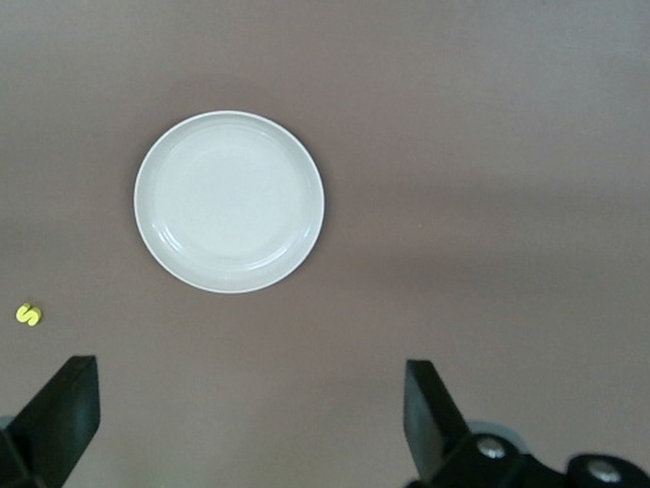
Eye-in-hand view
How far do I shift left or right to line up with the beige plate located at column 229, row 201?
5.1 centimeters left or so.
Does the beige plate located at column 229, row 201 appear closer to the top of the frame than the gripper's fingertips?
Yes.
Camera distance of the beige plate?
Around 56.9 centimeters.
